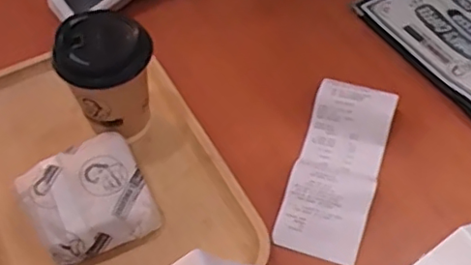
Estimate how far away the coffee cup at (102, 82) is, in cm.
56.6
